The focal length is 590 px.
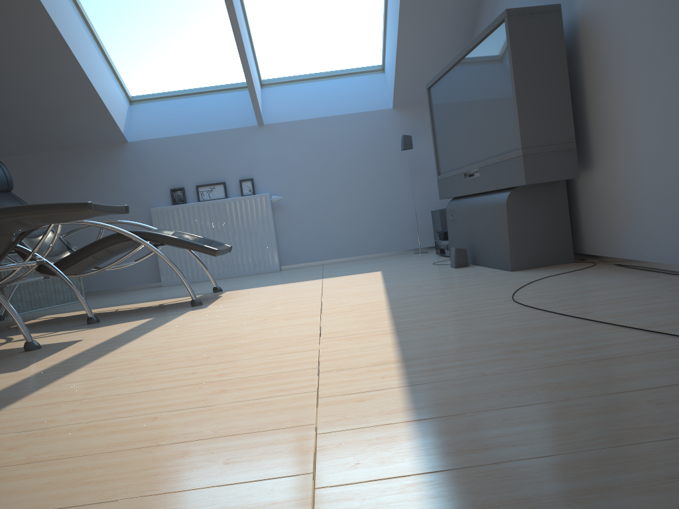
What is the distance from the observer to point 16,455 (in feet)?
4.37

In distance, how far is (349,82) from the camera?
6212 mm

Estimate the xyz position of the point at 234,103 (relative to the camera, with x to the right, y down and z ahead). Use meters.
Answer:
(-1.10, -1.58, 6.15)

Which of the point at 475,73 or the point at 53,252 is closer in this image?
the point at 475,73

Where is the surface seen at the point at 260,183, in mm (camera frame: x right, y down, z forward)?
(-806, -724, 6032)

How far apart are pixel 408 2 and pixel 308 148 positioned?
1786 mm

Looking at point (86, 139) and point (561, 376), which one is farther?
point (86, 139)

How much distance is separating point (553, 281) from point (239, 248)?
369 cm

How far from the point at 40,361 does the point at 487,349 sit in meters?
1.90

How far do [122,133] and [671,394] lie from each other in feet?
18.5

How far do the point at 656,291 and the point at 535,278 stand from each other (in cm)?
80

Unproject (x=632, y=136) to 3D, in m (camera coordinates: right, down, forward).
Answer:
(1.42, -0.57, 2.84)

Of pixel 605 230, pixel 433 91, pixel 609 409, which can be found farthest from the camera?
pixel 433 91

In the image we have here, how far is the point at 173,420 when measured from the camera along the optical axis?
1.44 meters

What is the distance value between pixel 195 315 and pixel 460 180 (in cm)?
214

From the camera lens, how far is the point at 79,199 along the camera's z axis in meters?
5.99

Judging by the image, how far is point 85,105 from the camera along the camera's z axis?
17.8 feet

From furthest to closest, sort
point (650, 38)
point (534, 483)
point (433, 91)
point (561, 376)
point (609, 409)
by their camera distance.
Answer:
1. point (433, 91)
2. point (650, 38)
3. point (561, 376)
4. point (609, 409)
5. point (534, 483)

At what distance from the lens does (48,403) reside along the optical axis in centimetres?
177

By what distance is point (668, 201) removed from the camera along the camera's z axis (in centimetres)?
262

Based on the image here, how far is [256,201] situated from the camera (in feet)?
19.4

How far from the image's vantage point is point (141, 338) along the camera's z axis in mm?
2796
